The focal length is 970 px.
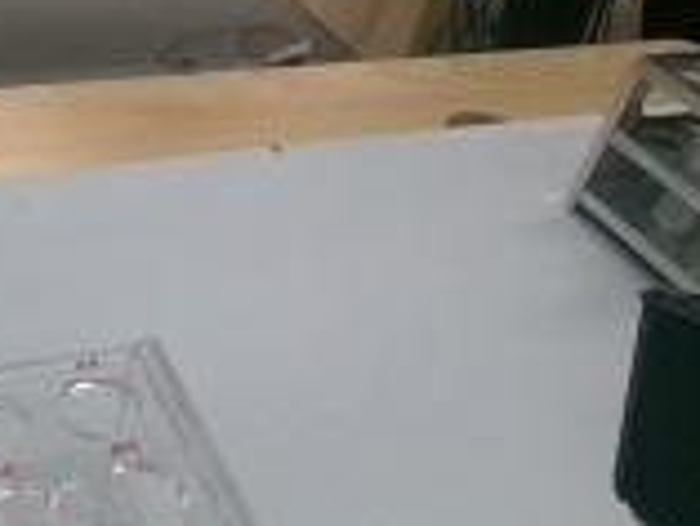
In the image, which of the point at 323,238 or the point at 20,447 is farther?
the point at 323,238

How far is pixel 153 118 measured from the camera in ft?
1.53

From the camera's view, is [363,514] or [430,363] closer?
[363,514]

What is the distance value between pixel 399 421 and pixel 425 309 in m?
0.06

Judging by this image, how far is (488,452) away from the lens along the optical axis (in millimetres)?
319

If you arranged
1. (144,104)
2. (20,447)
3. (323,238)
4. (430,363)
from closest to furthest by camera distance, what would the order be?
(20,447)
(430,363)
(323,238)
(144,104)

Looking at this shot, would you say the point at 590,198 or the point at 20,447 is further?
the point at 590,198

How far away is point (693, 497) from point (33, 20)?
2088 mm

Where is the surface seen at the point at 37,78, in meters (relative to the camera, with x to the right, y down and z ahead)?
(-0.598, -0.358, 1.810)

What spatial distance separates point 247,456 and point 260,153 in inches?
6.82

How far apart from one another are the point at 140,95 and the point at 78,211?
13.7 cm

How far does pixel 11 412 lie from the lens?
18.5 cm

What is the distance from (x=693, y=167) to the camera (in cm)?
41.4

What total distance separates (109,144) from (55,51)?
1597 mm

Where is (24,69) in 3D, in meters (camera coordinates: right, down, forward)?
(-0.628, -0.378, 1.818)

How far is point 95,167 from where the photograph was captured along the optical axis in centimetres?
38.4

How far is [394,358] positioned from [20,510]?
7.49 inches

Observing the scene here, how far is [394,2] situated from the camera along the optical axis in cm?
194.0

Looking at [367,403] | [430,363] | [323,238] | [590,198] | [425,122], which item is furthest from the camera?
[425,122]

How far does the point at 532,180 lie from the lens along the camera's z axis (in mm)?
468

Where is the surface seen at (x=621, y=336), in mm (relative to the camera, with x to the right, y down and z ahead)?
(100, 28, 389)

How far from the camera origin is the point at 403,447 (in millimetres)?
310

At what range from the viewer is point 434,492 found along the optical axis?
298mm
